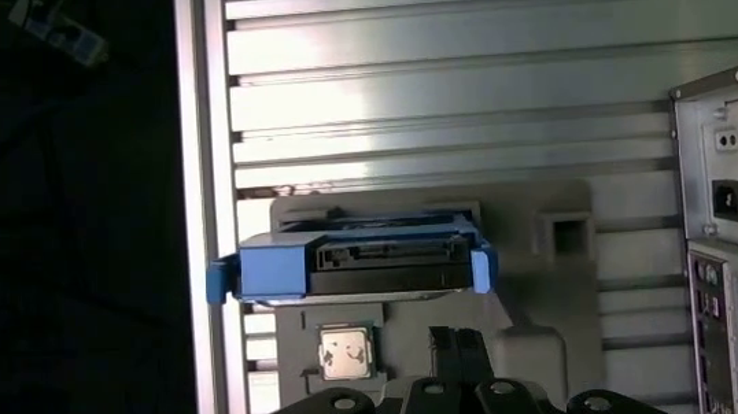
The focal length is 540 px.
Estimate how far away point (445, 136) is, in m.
0.376
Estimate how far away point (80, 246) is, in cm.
120.8
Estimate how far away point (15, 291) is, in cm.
121.0
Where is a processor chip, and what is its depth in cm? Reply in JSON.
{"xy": [347, 346], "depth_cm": 35.2}
